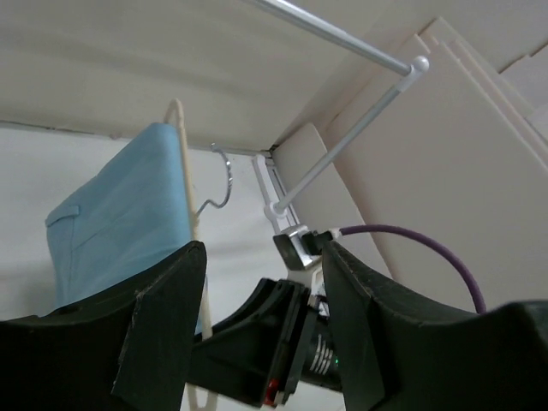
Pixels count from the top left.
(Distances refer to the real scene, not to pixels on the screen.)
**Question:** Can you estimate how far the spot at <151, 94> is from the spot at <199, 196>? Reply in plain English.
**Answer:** Roughly 9.8 inches.

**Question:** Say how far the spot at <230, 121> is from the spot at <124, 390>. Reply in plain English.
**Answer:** Just about 33.9 inches.

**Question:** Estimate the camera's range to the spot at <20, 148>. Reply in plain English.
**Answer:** The spot at <20, 148> sits about 24.3 inches away.

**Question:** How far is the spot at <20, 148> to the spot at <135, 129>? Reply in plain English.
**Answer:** Approximately 9.1 inches.

